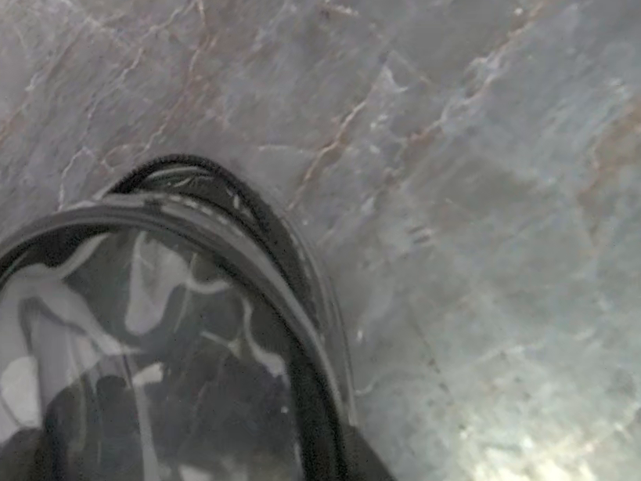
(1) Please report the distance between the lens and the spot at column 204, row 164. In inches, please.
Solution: 4.7
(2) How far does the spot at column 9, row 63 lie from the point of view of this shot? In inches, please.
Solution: 4.6
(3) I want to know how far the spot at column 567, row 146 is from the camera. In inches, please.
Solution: 4.8
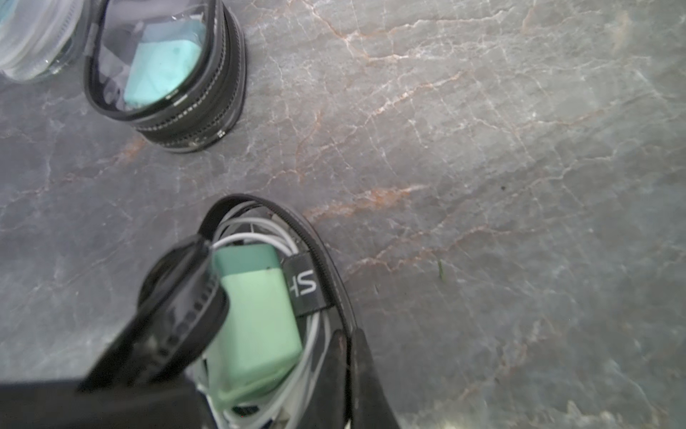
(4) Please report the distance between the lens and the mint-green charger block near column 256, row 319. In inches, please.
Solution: 4.0
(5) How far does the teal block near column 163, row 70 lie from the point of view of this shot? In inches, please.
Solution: 4.9
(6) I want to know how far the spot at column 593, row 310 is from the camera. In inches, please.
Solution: 4.4
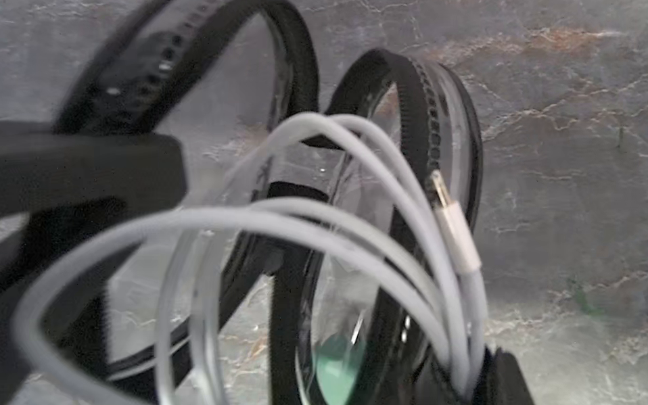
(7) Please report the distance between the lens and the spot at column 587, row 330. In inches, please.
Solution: 6.5
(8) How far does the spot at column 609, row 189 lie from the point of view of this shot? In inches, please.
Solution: 6.4
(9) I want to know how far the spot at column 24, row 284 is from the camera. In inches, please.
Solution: 3.4
